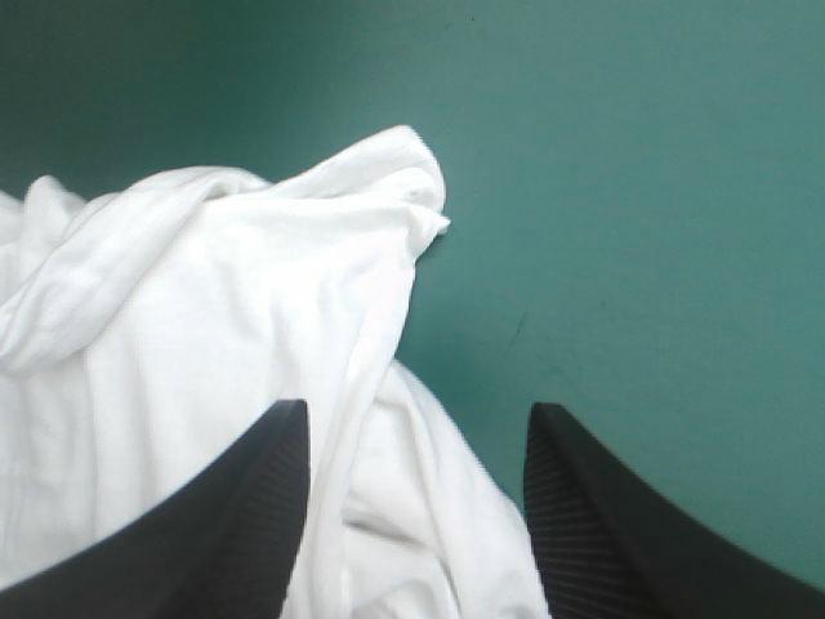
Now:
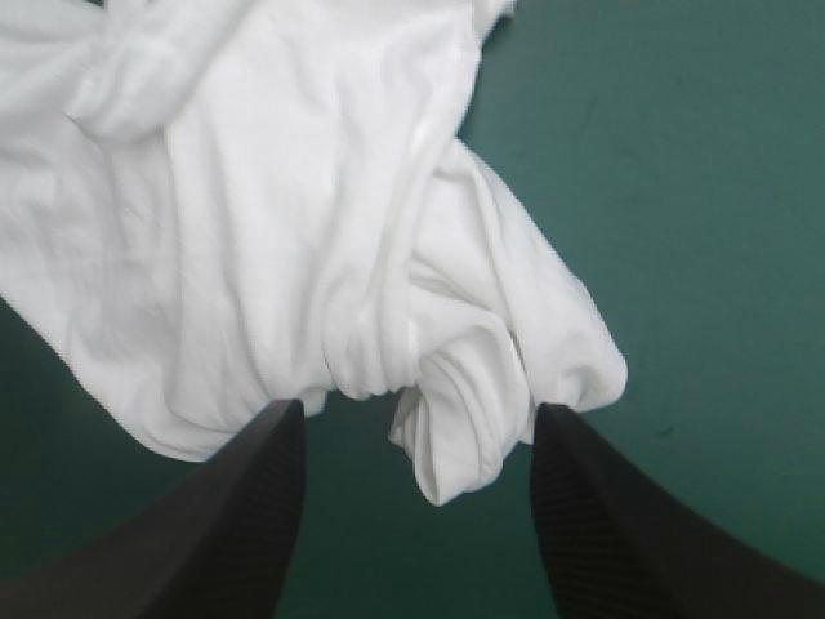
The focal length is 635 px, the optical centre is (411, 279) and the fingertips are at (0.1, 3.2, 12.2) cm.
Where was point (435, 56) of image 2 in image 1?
[371, 278]
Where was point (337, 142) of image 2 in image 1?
[270, 372]
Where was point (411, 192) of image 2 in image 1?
[348, 428]
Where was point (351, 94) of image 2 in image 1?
[286, 322]
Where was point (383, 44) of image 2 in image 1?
[319, 269]
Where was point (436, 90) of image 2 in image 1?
[372, 314]
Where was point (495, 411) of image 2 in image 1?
out of view
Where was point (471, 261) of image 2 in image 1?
[406, 496]
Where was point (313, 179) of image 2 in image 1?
[245, 412]
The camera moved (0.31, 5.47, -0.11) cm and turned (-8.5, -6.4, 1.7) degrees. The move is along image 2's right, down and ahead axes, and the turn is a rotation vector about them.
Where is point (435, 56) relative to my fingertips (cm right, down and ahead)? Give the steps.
Same point in image 1: (371, 278)
Lens distortion: small
Without the rotation = (371, 278) rotated by (8.5, 6.4, -1.7) degrees = (441, 183)
Disparity in y = 183 - 56 = 127 px
Pixels from centre = 183 - 279 = -96 px
Depth = (focal length * move down - pixels from centre * move ahead) / disparity = (635 * 5.47 - (-96) * (-0.11)) / 127 = (3473.45 - 10.56) / 127 = 3462.89 / 127 = 27.3 cm
Right of the camera = (x - centre x) * depth / focal length = (435 - 411) * 27.3 / 635 = 1.0 cm
Down from the camera = (y - centre y) * depth / focal length = (56 - 279) * 27.3 / 635 = -9.6 cm
Offset = (right, down, depth) - fingertips = (1.0, -9.6, 27.3) - (0.1, 3.2, 12.2) = (0.9, -12.8, 15.1) cm
If I closed now, would that point be between the fingertips? no
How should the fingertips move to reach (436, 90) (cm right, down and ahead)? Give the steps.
Same point in image 1: (372, 314)
Lens distortion: small
Without the rotation = (372, 314) rotated by (8.5, 6.4, -1.7) degrees = (443, 220)
Disparity in y = 220 - 90 = 130 px
Pixels from centre = 220 - 279 = -59 px
Depth = (focal length * move down - pixels from centre * move ahead) / disparity = (635 * 5.47 - (-59) * (-0.11)) / 130 = (3473.45 - 6.49) / 130 = 3466.96 / 130 = 26.7 cm
Right of the camera = (x - centre x) * depth / focal length = (436 - 411) * 26.7 / 635 = 1.1 cm
Down from the camera = (y - centre y) * depth / focal length = (90 - 279) * 26.7 / 635 = -7.9 cm
Offset = (right, down, depth) - fingertips = (1.1, -7.9, 26.7) - (0.1, 3.2, 12.2) = (1.0, -11.1, 14.5) cm
If I closed now, would that point be between the fingertips? no
